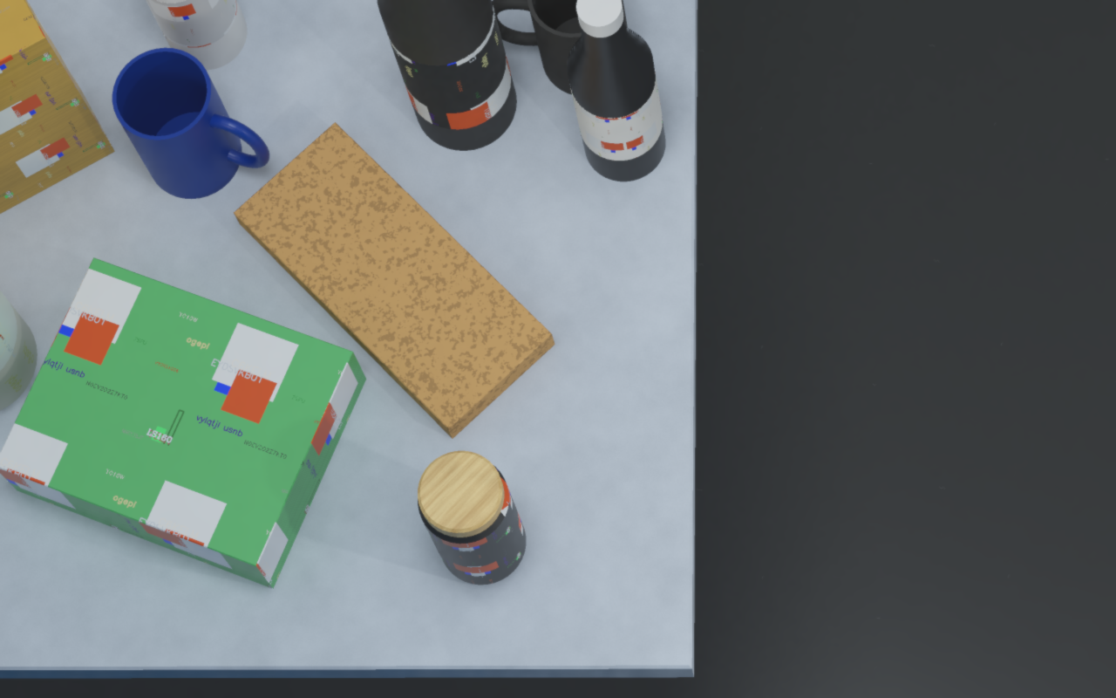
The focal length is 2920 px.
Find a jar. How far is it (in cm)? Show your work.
Pixel: (471, 517)
Endpoints: (429, 534), (513, 501)
Span in the image = sqrt((513 - 429)^2 + (534 - 501)^2) = 90 px
Actual span ≈ 6.0 cm
Depth = focal length * actual span / span in the image = 2920 * 6.0 / 90 = 194.7 cm
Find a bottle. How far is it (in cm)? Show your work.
Pixel: (615, 94)
Endpoints: (572, 95), (657, 82)
Span in the image = sqrt((657 - 572)^2 + (95 - 82)^2) = 86 px
Actual span ≈ 6.0 cm
Depth = focal length * actual span / span in the image = 2920 * 6.0 / 86 = 203.7 cm
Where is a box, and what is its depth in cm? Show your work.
Pixel: (182, 421)
Endpoints: (41, 366), (323, 474)
Span in the image = sqrt((323 - 41)^2 + (474 - 366)^2) = 302 px
Actual span ≈ 21.3 cm
Depth = focal length * actual span / span in the image = 2920 * 21.3 / 302 = 205.9 cm
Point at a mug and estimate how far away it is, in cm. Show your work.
Pixel: (170, 106)
Endpoints: (137, 152), (219, 98)
Span in the image = sqrt((219 - 137)^2 + (152 - 98)^2) = 98 px
Actual span ≈ 7.1 cm
Depth = focal length * actual span / span in the image = 2920 * 7.1 / 98 = 211.6 cm
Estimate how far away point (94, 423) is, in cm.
204.7
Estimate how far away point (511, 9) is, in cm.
209.7
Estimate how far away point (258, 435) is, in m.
2.032
